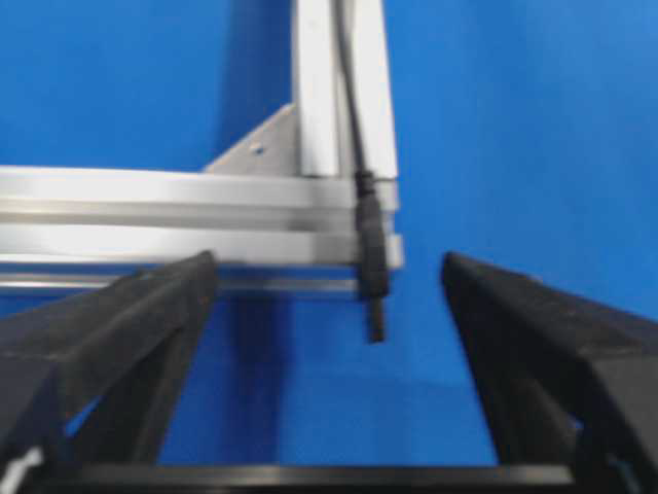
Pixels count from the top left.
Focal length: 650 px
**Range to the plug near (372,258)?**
17.1 cm

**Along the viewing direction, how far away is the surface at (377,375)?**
20.5 cm

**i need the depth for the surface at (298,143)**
20.8 cm

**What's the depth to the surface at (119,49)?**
24.5 cm

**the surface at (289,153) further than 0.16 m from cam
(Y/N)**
Y

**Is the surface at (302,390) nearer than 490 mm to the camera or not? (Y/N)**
Y

